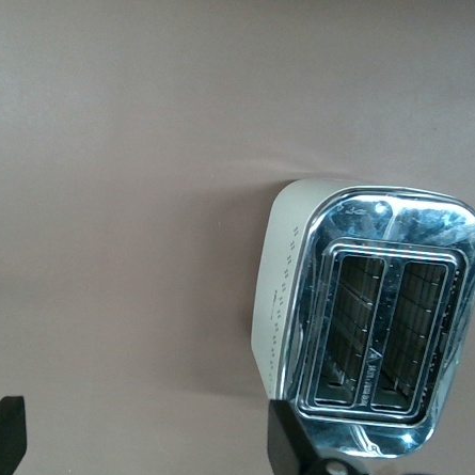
[INFO] the toaster seen at (373, 320) from gripper fingertips: 26 cm
